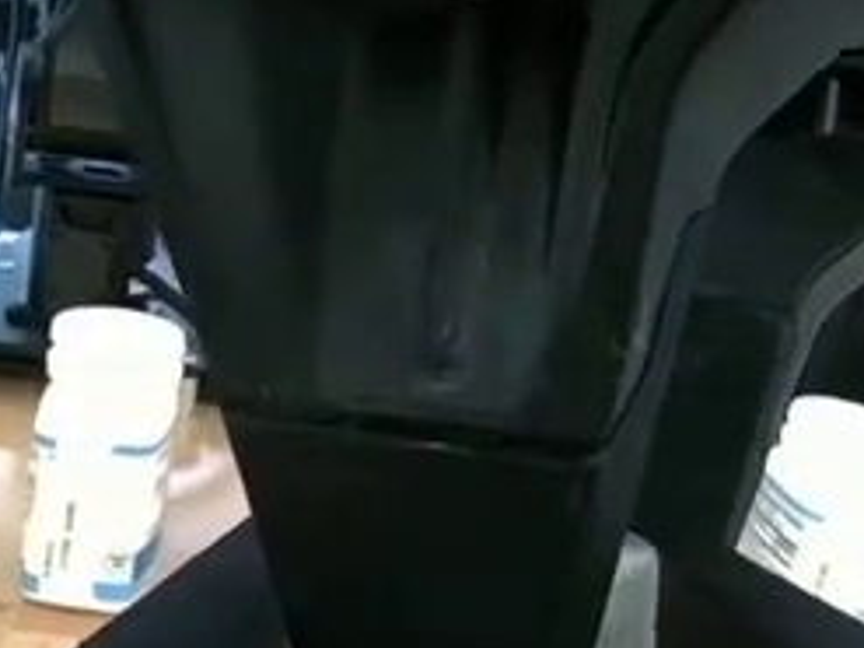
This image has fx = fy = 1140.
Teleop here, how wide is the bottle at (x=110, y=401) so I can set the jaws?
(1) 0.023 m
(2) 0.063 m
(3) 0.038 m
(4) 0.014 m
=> 3
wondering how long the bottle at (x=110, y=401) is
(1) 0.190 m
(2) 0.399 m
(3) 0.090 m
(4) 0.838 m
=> 3
